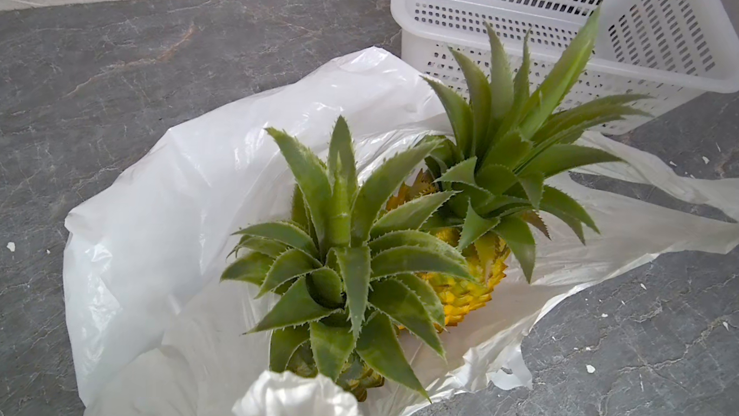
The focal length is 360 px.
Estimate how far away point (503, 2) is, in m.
0.512
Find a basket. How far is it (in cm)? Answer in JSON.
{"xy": [667, 49], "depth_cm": 41.1}
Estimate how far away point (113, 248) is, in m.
0.292
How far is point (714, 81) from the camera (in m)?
0.339
